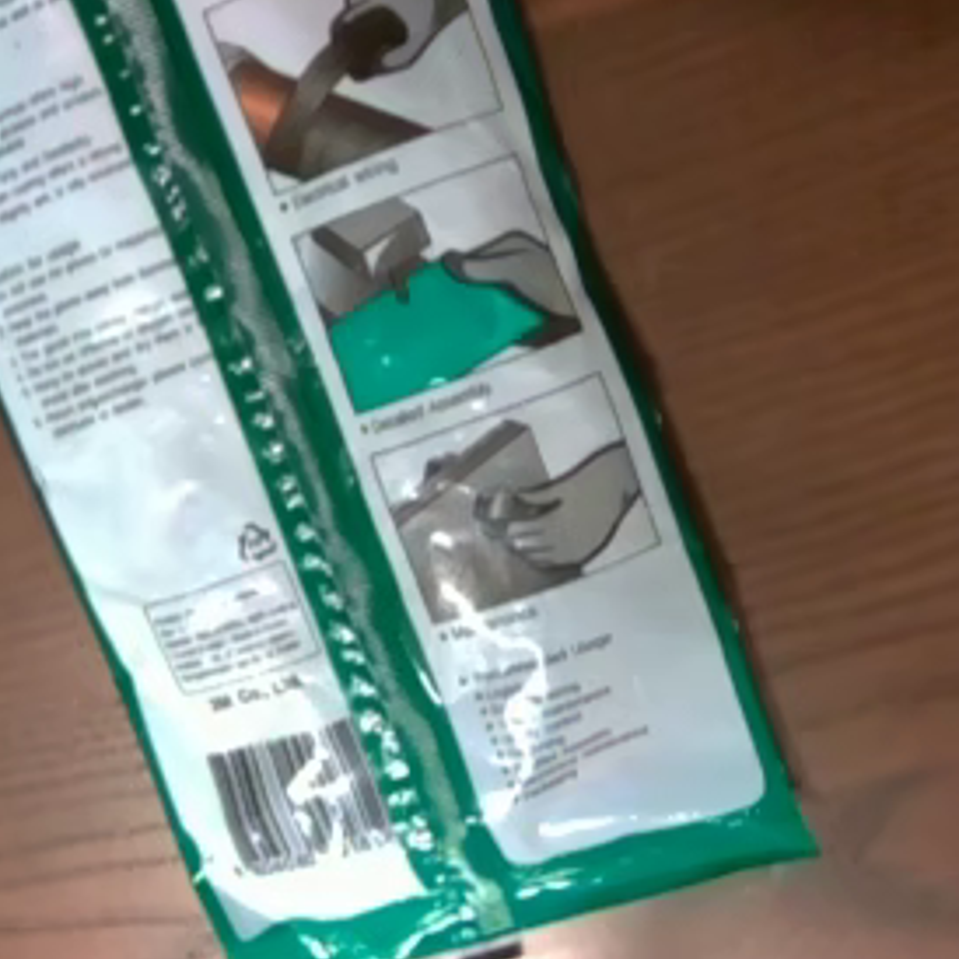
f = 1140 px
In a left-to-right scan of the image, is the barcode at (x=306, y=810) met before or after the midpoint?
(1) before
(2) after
(1) before
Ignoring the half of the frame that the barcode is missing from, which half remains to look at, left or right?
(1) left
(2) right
(1) left
